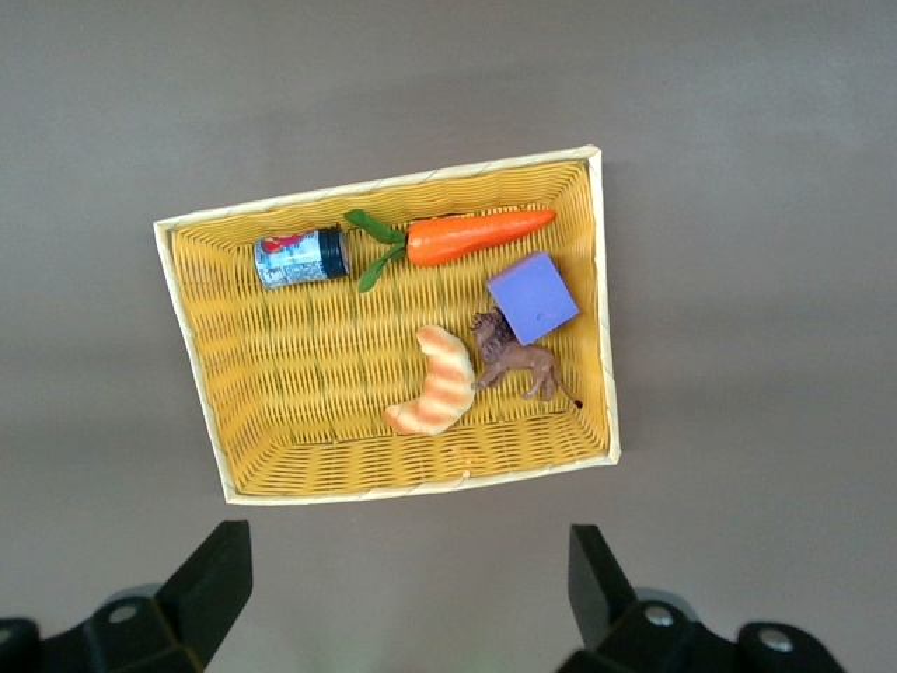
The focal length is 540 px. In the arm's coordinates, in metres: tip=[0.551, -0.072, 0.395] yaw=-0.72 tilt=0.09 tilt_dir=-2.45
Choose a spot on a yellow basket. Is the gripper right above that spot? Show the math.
Yellow basket: pixel (421, 485)
Spot straight below the gripper: (443, 318)
Error right in the image ≈ -0.022 m
Error up in the image ≈ -0.154 m
Image right, in the arm's axes = (cos(yaw), sin(yaw)) = (cos(-0.72), sin(-0.72)) = (0.752, -0.659)
Image up, in the arm's axes = (-sin(yaw), cos(yaw)) = (0.659, 0.752)
Move = error right × image right + error up × image up = -0.022 × (0.752, -0.659) + (-0.154) × (0.659, 0.752) = (-0.118, -0.101) m
New position = tip + move = (0.551, -0.072) + (-0.118, -0.101) = (0.433, -0.173) m
Distance to move = √((-0.118)² + (-0.101)²) = 0.155 m
Lined up (within 0.02 m)? 0.155 ≥ 0.02, so no
